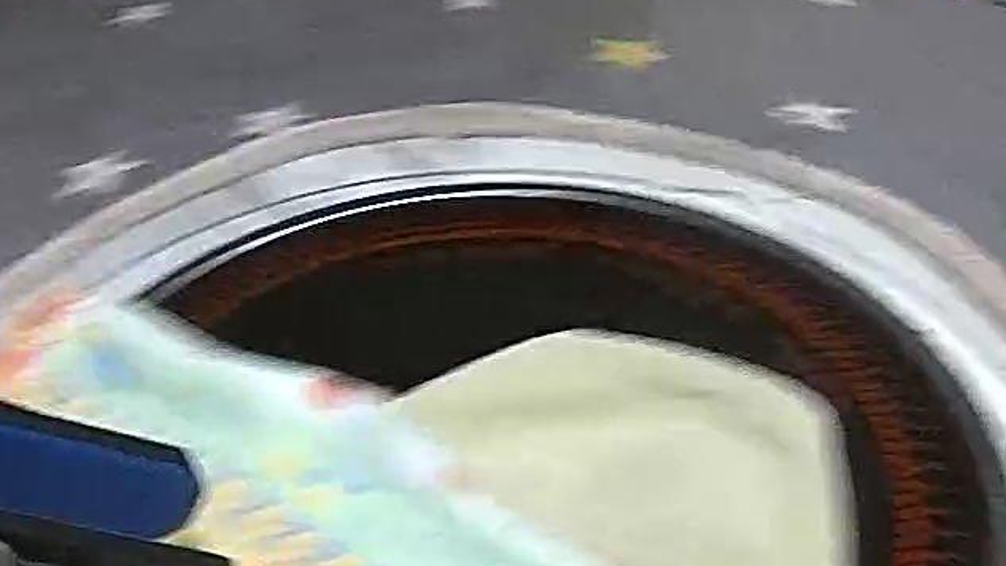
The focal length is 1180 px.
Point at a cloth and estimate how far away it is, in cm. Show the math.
Pixel: (695, 472)
Endpoints: (445, 377), (854, 537)
Span in pixels = √((854 − 445)² + (537 − 377)²) = 439 px
True span ≈ 10.2 cm
Distance = focal length × true span / span in pixels = 1180 × 10.2 / 439 = 27.4 cm
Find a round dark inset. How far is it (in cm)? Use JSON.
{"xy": [394, 293], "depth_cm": 31.6}
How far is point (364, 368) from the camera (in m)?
0.294
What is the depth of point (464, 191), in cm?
35.3
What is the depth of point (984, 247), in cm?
31.4
